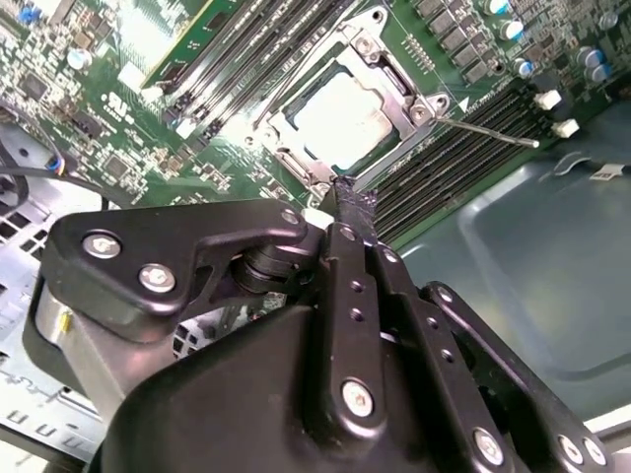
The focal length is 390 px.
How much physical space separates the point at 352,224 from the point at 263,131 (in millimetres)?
108

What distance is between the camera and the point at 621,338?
135 mm

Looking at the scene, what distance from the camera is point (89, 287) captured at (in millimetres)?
66

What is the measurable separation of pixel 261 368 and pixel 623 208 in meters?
0.179

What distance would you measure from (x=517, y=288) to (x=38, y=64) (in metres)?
0.271

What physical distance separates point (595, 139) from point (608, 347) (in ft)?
0.399

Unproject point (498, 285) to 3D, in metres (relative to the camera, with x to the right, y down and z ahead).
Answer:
(0.089, 0.025, 0.189)

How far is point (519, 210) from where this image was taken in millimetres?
213

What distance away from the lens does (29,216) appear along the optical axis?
27.0 cm

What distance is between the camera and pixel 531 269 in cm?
18.1

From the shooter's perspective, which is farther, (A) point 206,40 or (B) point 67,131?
(B) point 67,131

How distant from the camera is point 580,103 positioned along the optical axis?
20.9 cm

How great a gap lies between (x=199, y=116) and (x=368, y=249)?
0.450ft

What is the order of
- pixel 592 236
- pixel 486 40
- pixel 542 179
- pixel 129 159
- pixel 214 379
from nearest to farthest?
pixel 214 379 → pixel 592 236 → pixel 486 40 → pixel 542 179 → pixel 129 159

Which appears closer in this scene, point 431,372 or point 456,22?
point 431,372

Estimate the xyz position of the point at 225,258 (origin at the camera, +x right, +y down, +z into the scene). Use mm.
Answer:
(-22, 6, 97)

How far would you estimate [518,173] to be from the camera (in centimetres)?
23.0

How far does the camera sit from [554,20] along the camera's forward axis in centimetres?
18.9

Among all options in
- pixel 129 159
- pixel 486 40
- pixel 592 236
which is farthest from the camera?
pixel 129 159

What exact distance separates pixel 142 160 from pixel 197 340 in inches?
6.19

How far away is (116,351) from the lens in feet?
0.221

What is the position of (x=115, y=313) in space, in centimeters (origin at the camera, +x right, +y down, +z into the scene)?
(-3.4, 1.4, 6.7)

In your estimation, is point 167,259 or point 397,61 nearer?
point 167,259
